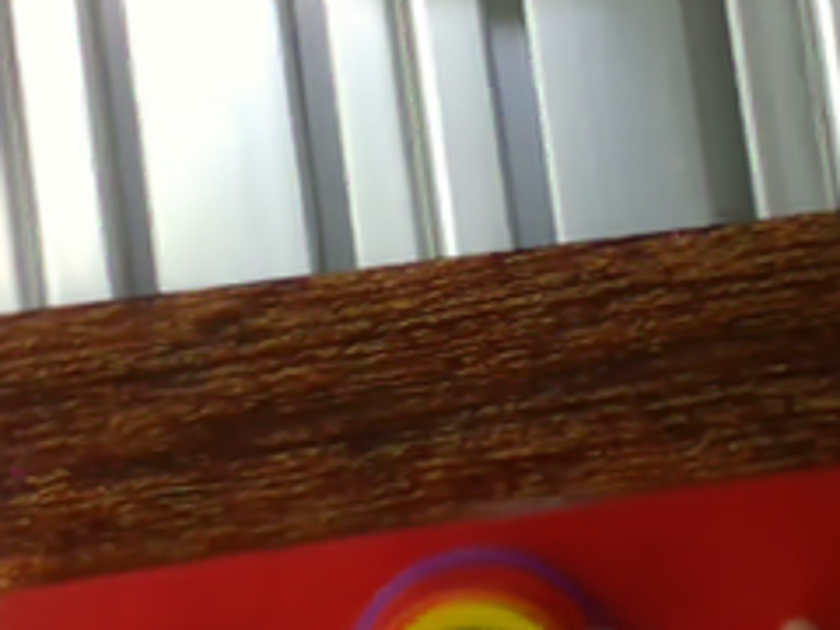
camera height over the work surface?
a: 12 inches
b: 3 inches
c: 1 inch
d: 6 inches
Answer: a
